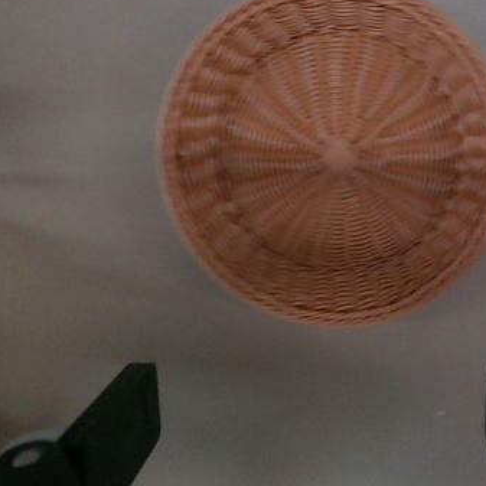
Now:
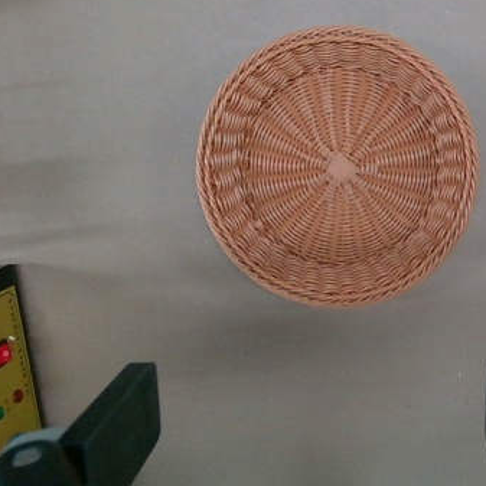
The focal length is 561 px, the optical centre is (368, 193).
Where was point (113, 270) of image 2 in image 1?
[57, 230]
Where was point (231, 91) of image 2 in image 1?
[213, 43]
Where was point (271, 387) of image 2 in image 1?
[223, 390]
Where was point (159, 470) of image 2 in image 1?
hidden
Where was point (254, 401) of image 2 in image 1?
[201, 402]
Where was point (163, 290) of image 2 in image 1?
[112, 262]
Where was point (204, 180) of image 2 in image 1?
[168, 148]
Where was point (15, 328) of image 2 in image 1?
out of view
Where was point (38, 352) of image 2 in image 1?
out of view
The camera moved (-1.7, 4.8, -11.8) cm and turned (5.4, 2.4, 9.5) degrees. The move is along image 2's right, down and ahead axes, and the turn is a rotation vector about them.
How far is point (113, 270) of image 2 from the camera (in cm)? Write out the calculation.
In image 1: (57, 230)
Lens distortion: small
With the camera's turn undone = (57, 230) rotated by (-5.4, -2.4, -9.5) degrees = (36, 340)
Shift in x = 36 - 113 = -77 px
Pixels from centre = 36 - 368 = -332 px
Depth = (focal length × move right - pixels from centre × move ahead) / shift = (561 × (-1.7) - (-332) × (-11.8)) / (-77) = (-953.7 - 3917.6) / (-77) = -4871.3 / (-77) = 63.3 cm
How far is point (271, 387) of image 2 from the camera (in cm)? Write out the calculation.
In image 1: (223, 390)
Lens distortion: small
With the camera's turn undone = (223, 390) rotated by (-5.4, -2.4, -9.5) degrees = (232, 479)
Shift in y = 479 - 387 = 92 px
Pixels from centre = 479 - 193 = 286 px
Depth = (focal length × move down - pixels from centre × move ahead) / shift = (561 × 4.8 - 286 × (-11.8)) / 92 = (2692.8 - (-3374.8)) / 92 = 6067.6 / 92 = 66.0 cm
